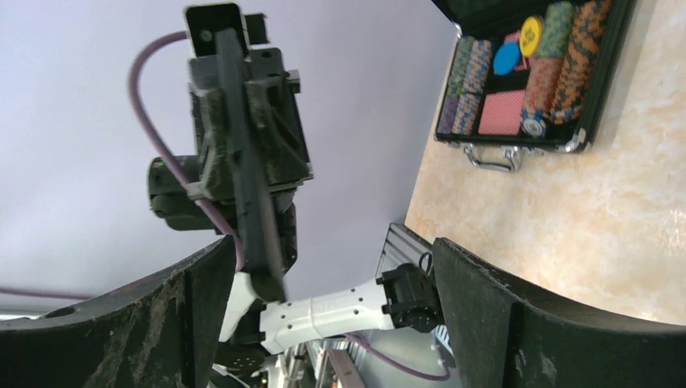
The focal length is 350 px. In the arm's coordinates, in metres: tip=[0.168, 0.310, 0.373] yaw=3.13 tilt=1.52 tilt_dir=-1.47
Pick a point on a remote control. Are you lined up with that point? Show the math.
Remote control: pixel (252, 194)
Spot straight below the gripper: (333, 244)
Offset right in the picture ≈ 0.013 m, ignoring height (the point only appears left of the landing spot because of the viewpoint)
Offset up in the picture ≈ 0.008 m
Picture right, in the arm's axes = (cos(yaw), sin(yaw)) = (cos(3.13), sin(3.13)) = (-1.000, 0.012)
Picture up, in the arm's axes = (-sin(yaw), cos(yaw)) = (-0.012, -1.000)
Move = offset right * picture right + offset up * picture up = 0.013 * (-1.000, 0.012) + 0.008 * (-0.012, -1.000) = (-0.013, -0.008) m
New position = tip + move = (0.168, 0.310) + (-0.013, -0.008) = (0.155, 0.302) m
Length of the move = sqrt((-0.013)^2 + (-0.008)^2) = 0.015 m
Lined up (within 0.02 m)? 0.015 < 0.02, so yes
